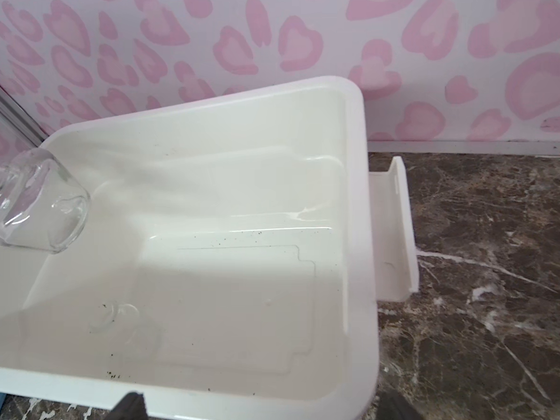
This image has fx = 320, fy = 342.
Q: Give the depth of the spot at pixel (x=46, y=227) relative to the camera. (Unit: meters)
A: 0.235
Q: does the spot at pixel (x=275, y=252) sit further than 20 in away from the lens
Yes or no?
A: No
